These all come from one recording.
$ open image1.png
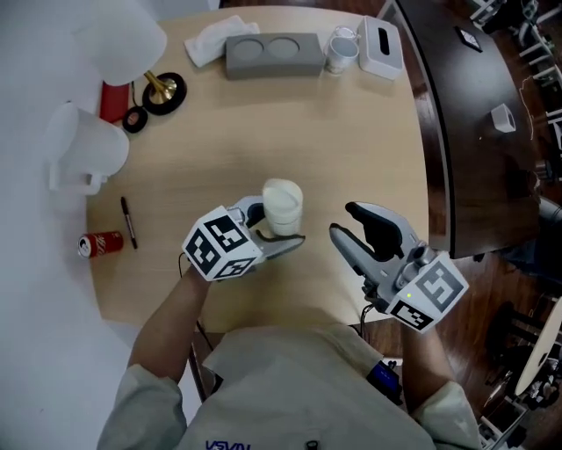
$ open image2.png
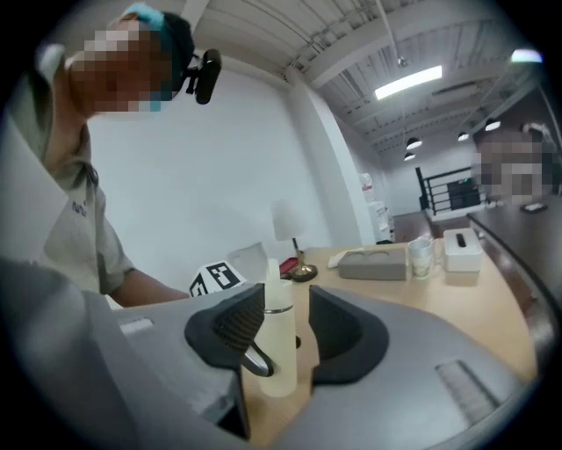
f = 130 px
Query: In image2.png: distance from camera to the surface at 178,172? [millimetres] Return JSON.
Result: {"answer_mm": 550}
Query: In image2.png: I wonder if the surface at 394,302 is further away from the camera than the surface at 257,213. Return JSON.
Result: {"answer": false}
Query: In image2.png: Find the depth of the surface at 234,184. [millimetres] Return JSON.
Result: {"answer_mm": 744}
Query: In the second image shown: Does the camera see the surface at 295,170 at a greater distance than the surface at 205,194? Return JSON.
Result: {"answer": true}
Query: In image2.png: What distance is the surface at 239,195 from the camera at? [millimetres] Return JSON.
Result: {"answer_mm": 756}
